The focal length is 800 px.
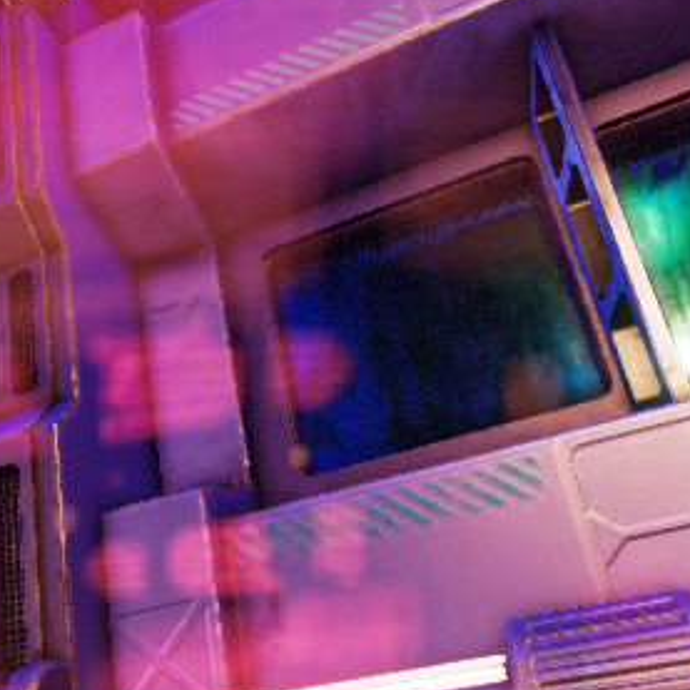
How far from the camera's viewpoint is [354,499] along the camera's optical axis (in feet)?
8.50

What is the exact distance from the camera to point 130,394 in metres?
3.24

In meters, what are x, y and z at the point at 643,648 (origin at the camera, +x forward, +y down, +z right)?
(1.69, 0.63, 0.60)

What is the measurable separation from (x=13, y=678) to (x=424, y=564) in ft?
4.16

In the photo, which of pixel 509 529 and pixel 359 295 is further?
pixel 359 295

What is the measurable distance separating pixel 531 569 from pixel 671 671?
0.74 metres

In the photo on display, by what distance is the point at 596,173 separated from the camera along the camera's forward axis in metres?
3.06

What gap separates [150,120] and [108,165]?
0.81 feet

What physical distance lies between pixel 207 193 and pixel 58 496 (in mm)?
1729

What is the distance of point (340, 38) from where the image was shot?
346cm

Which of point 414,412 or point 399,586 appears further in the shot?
point 414,412

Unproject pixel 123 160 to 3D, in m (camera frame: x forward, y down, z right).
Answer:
(3.36, -0.74, -0.93)

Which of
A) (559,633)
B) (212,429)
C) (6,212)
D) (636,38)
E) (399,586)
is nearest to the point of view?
(559,633)

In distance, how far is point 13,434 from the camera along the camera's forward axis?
8.35 ft

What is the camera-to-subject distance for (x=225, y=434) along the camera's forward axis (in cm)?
328

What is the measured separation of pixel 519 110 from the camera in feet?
12.0

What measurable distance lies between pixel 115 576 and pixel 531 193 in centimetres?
241

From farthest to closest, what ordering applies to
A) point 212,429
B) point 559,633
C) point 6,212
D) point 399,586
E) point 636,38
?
point 636,38, point 212,429, point 6,212, point 399,586, point 559,633

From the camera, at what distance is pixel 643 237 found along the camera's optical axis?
11.6 ft

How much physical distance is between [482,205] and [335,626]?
2092 mm

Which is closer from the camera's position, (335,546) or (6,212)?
(335,546)

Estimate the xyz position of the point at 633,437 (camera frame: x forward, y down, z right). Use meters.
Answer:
(2.48, 0.29, 0.81)

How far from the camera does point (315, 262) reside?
3.90 m
